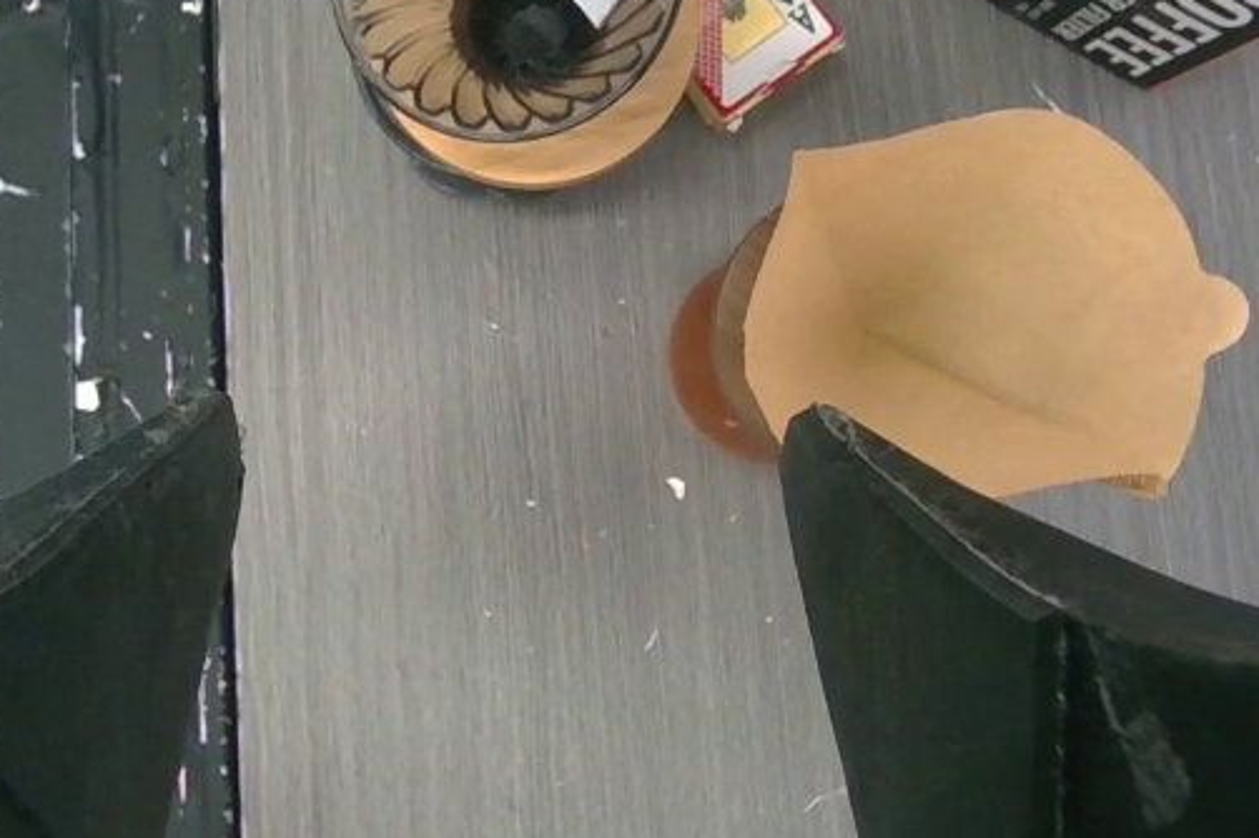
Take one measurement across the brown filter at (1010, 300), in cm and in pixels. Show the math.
Real size ≈ 10.4 cm
Edges: (773, 234), (1210, 356)
Apparent size = √((1210 - 773)² + (356 - 234)²) = 454 px
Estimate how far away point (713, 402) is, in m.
0.463
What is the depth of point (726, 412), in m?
0.460
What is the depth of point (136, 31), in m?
0.485
